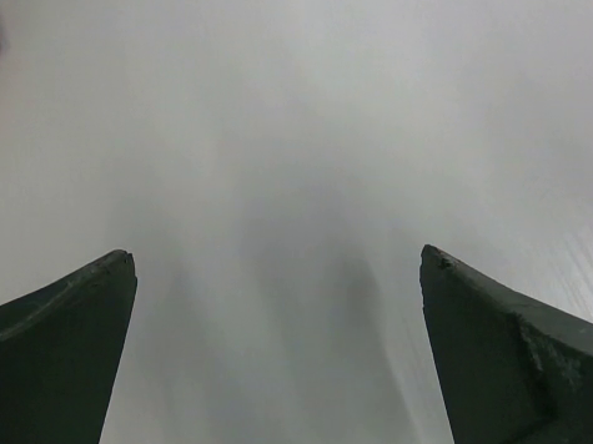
Checking: how far is the spot at pixel (x=483, y=414) from my camera right now? Tell me briefly.
Its depth is about 10.6 cm.
Checking: how far is the spot at pixel (x=256, y=377) from my camera right now? Tell me briefly.
Its depth is about 18.8 cm.
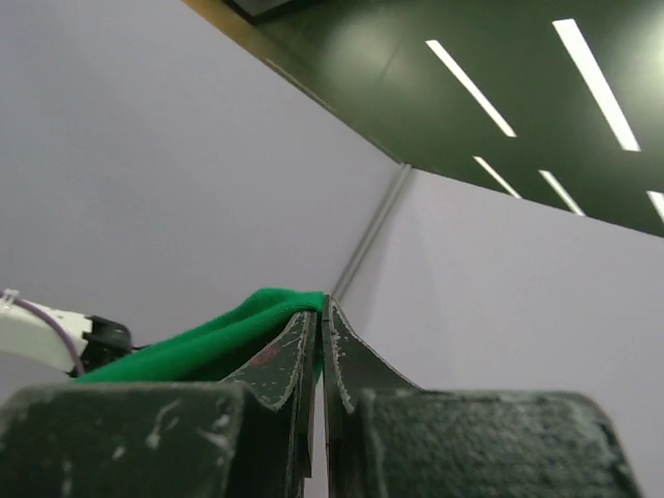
Checking: how far is the spot at pixel (x=424, y=432) from my camera right now? Tell me briefly.
Its depth is about 3.2 cm.
Checking: how far is the spot at pixel (x=485, y=277) from my camera right now? Tell me briefly.
Its depth is about 74.3 cm.
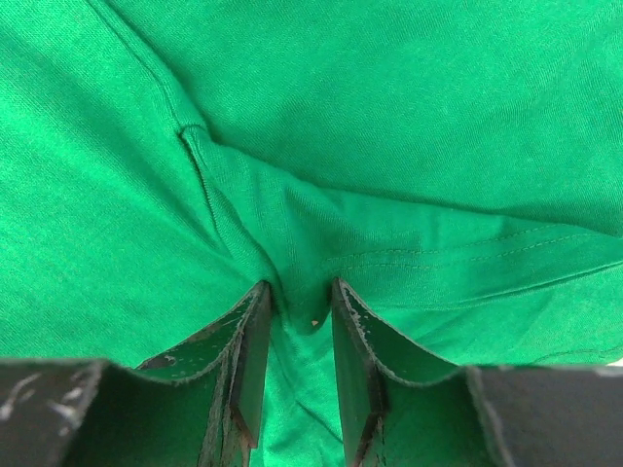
Checking: how far is the spot at pixel (x=569, y=85) from my camera right now? Tell me briefly.
Its depth is about 14.1 cm.
Checking: how far is the spot at pixel (x=428, y=372) from my camera right now? Tell me briefly.
Its depth is about 6.7 cm.
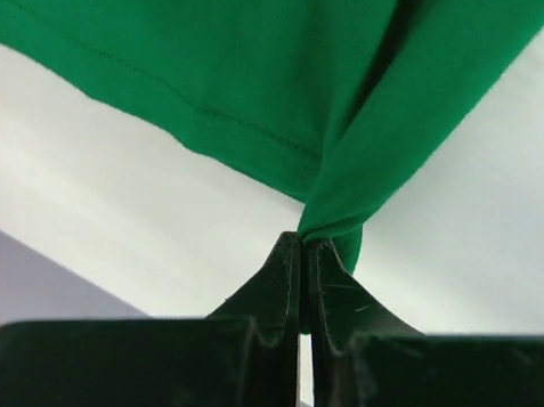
Checking: how far is the spot at pixel (x=104, y=144) from my camera right now? Tell me briefly.
Its depth is about 19.1 cm.
Checking: how far is the spot at pixel (x=409, y=15) from my camera right now? Tell me briefly.
Its depth is about 10.6 cm.
